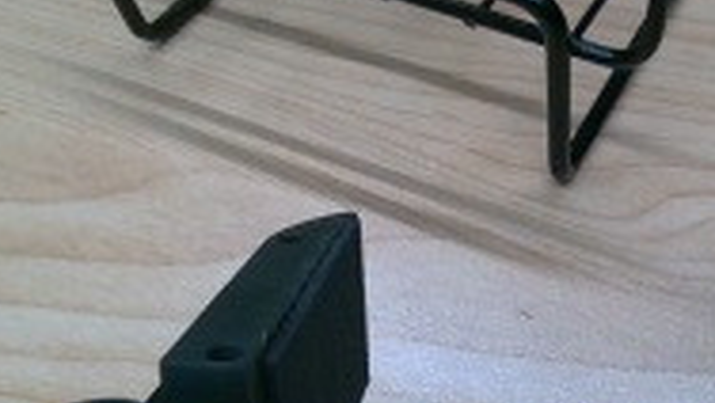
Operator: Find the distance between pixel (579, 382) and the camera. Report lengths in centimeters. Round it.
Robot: 13 centimeters
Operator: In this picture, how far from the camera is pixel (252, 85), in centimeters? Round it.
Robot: 20 centimeters
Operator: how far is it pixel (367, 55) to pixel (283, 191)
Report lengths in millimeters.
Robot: 43 millimeters
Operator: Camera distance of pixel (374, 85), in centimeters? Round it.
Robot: 19 centimeters
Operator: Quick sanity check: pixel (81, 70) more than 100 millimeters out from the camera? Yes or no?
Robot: yes
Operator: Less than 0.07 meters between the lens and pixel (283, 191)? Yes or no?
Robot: no
